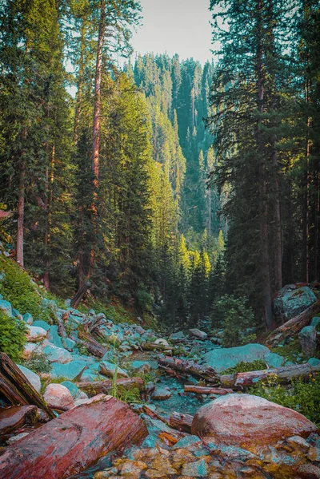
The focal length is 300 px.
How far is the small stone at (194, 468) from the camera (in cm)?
312.1
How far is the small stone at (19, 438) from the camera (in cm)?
317.2
